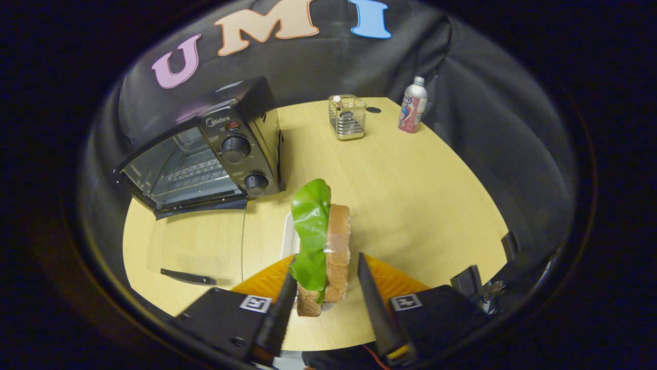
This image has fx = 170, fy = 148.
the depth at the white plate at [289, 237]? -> 22.9 cm
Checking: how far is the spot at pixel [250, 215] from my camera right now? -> 27.0 cm
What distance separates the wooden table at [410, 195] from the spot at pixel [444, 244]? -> 12.3 cm
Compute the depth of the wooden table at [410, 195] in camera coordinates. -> 29.1 cm
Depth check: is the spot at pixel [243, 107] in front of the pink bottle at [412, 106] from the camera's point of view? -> Yes
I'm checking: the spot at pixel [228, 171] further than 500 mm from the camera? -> No
